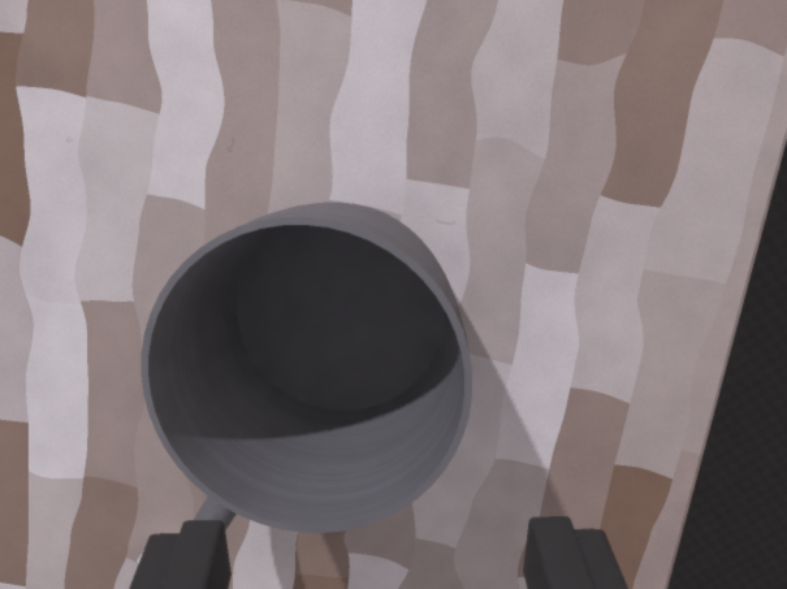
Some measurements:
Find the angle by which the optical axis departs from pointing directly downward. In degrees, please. about 15°
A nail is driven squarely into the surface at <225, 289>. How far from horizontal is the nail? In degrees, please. about 6°
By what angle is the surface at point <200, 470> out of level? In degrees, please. about 89°
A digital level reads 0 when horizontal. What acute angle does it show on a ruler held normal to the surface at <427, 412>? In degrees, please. about 4°
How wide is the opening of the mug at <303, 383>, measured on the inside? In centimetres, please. about 8 cm
